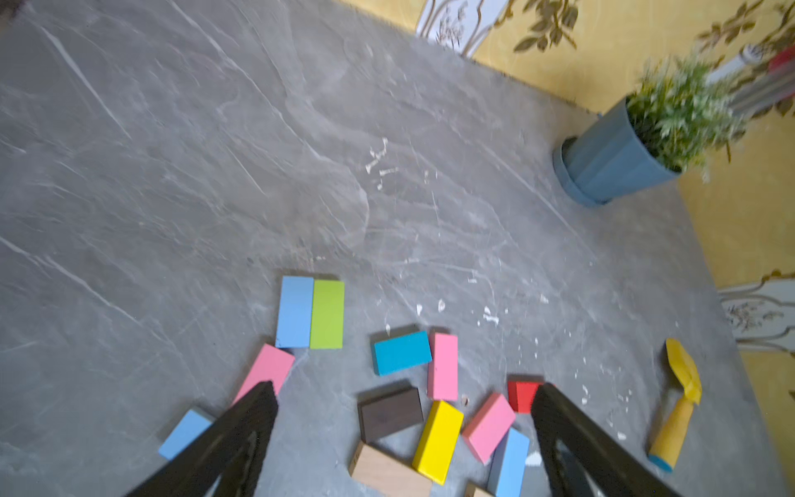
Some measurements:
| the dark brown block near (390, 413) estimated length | 6.1 cm |
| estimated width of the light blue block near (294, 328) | 2.9 cm |
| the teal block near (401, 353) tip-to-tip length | 6.1 cm |
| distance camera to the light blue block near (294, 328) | 25.3 cm |
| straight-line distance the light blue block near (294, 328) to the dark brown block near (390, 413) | 11.7 cm |
